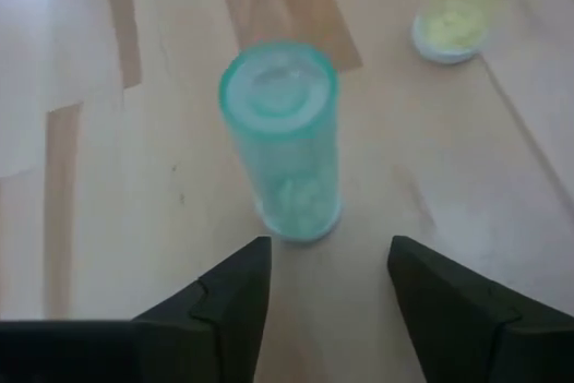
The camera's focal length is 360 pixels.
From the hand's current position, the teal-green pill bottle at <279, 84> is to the left.
